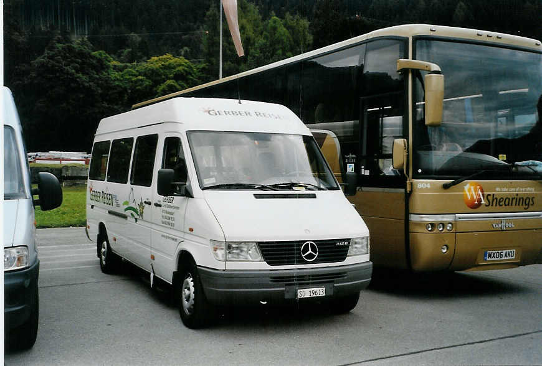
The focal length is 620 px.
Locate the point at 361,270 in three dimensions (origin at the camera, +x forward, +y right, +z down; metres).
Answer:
(6.55, 0.95, 0.93)

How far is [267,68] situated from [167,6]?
58.0 meters

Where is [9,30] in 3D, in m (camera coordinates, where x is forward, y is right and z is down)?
(50.69, -21.47, -12.54)

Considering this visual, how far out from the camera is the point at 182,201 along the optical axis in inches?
271

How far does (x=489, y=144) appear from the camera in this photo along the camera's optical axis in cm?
814

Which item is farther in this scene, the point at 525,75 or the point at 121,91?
the point at 121,91

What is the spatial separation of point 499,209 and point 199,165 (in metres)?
4.04

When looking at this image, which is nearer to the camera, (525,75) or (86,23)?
(525,75)

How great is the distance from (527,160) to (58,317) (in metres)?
6.32

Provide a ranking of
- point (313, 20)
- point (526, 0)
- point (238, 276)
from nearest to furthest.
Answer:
point (238, 276) < point (526, 0) < point (313, 20)

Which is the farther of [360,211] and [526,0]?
[526,0]

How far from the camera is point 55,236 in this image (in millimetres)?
15055

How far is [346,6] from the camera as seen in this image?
31.8 meters

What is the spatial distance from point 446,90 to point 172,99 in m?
3.53

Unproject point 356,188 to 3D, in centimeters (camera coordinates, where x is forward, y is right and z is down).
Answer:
(855, 118, 7)

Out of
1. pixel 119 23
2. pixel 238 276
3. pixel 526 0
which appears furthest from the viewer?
pixel 119 23

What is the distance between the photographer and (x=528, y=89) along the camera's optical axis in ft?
27.8

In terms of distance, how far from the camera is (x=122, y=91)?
63125 millimetres

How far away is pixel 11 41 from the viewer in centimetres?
5175

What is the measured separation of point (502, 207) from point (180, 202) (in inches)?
168

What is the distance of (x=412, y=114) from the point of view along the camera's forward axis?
7.86 meters

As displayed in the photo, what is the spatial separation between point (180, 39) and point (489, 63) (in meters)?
69.7

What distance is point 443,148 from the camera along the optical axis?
7875 mm
